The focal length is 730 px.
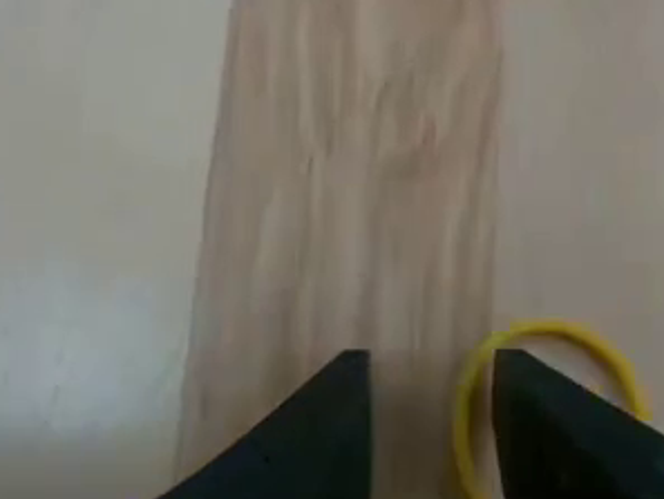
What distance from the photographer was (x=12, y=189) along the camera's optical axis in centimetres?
11.1

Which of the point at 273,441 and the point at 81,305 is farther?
the point at 81,305

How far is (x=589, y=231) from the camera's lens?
0.371ft

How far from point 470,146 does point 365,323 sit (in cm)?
3.3

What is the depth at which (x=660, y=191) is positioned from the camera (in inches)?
4.52

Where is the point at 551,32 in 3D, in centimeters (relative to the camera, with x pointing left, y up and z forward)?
(-3.7, 3.6, 11.9)

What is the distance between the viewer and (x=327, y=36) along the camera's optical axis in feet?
0.386

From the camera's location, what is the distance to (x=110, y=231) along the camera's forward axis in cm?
11.0

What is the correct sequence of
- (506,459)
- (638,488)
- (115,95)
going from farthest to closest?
(115,95) > (506,459) > (638,488)

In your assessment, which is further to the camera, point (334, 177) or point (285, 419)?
point (334, 177)

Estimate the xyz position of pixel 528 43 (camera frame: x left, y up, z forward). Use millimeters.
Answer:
(-33, 34, 119)

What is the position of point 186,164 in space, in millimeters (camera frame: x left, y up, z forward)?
(22, 13, 113)

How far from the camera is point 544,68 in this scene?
118mm

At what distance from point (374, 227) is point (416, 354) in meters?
0.021

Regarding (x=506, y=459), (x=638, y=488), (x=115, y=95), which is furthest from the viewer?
(x=115, y=95)

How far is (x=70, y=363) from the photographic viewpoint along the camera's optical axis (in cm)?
10.6

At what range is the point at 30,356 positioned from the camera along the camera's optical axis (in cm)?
10.6

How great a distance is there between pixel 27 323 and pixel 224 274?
0.029 metres

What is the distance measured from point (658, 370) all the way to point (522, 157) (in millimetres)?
39

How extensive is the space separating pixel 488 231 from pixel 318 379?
3.8 centimetres

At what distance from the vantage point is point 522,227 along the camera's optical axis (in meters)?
0.113

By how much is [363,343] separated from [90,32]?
0.065 metres

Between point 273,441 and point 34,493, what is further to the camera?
point 34,493
